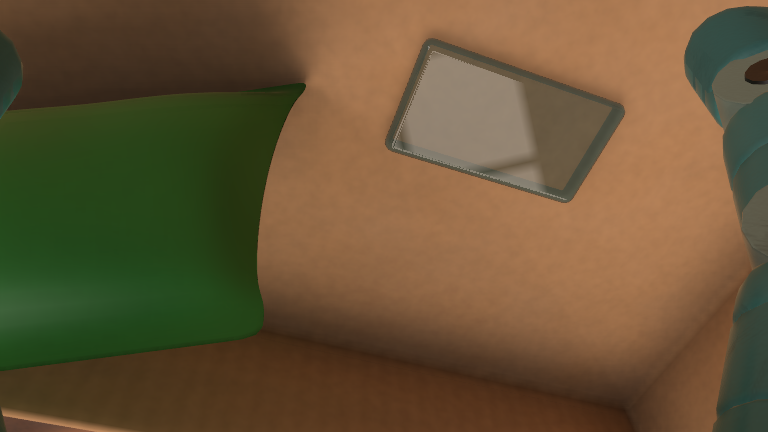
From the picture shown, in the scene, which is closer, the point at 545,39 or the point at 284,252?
the point at 545,39

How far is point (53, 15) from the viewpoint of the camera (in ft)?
0.715

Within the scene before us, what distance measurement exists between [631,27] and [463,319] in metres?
0.162

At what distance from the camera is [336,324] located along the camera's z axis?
1.019ft

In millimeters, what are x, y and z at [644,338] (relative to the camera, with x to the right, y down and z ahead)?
(144, 68, 326)

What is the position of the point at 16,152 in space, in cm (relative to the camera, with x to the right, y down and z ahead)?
(-10.1, -1.7, 16.2)

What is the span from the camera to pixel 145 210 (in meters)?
0.143

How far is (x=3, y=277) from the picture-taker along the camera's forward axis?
0.433 feet

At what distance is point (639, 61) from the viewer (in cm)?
23.7

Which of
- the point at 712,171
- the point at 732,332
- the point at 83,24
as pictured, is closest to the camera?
the point at 732,332

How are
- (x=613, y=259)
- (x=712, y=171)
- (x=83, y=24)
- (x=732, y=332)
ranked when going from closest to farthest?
1. (x=732, y=332)
2. (x=83, y=24)
3. (x=712, y=171)
4. (x=613, y=259)

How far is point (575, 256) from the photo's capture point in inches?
11.48

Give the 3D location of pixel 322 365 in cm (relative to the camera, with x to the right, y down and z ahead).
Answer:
(-3.1, 7.6, 30.1)

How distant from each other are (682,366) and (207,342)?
0.291 m

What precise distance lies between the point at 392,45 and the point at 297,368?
16.3 centimetres

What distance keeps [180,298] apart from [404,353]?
211mm

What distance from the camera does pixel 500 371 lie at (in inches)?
13.24

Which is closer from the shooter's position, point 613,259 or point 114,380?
point 114,380

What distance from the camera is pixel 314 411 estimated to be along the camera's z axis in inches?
10.88

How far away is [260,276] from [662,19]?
0.208m

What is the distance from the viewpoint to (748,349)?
0.062 m

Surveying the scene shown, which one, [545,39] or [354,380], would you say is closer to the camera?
[545,39]

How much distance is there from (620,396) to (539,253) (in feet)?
0.418
